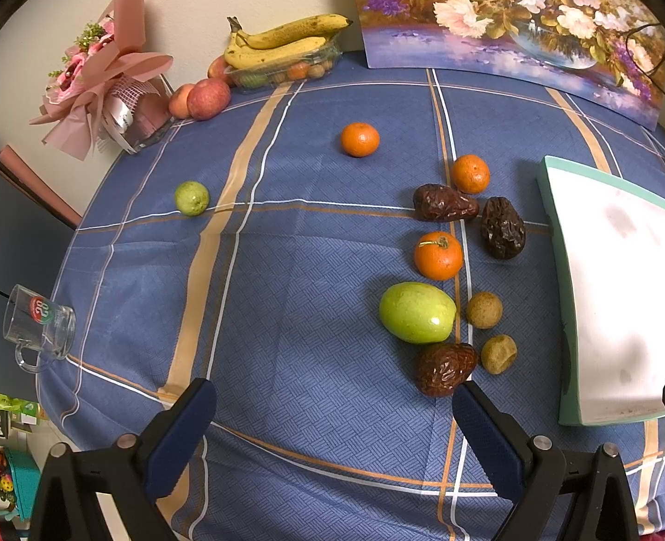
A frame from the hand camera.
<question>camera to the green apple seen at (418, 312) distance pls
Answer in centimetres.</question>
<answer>approx. 16.2 centimetres</answer>
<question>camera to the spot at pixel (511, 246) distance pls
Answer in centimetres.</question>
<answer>approx. 17.6 centimetres</answer>
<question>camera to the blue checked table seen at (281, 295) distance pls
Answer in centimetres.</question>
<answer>approx. 22.2 centimetres</answer>
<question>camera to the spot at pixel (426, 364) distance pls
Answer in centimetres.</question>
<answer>approx. 15.4 centimetres</answer>
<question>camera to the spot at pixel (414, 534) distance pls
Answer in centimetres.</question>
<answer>approx. 11.9 centimetres</answer>
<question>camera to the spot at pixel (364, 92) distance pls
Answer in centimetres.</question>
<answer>approx. 32.4 centimetres</answer>
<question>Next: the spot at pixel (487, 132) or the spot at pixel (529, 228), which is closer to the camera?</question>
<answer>the spot at pixel (529, 228)</answer>
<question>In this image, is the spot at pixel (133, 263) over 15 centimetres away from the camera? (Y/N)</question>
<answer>Y</answer>
